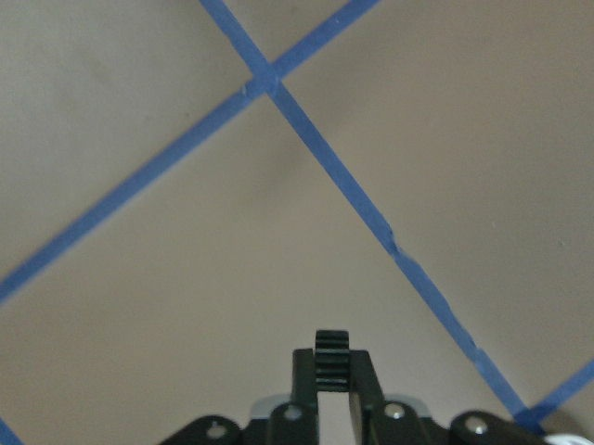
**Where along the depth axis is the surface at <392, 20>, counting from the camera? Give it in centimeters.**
22.9

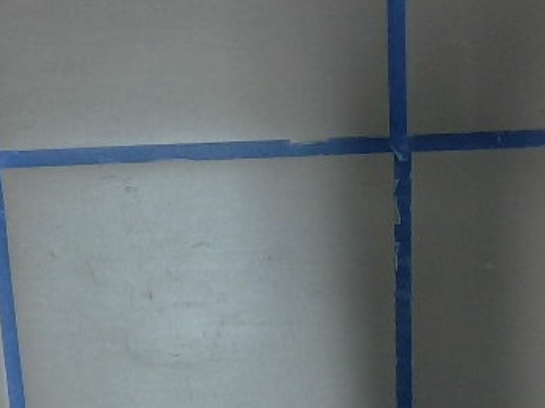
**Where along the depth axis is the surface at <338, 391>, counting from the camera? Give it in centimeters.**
44.6

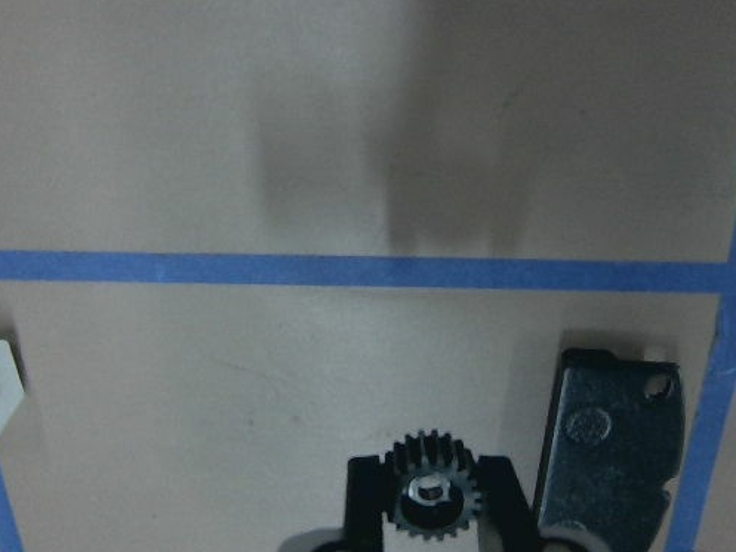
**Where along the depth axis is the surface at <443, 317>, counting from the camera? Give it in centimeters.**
20.8

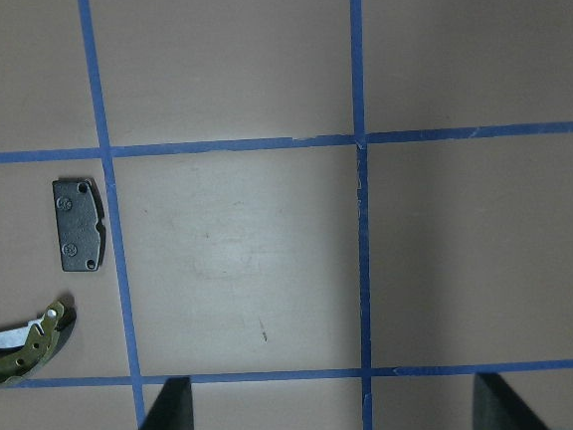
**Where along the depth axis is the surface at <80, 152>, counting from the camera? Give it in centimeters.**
44.1

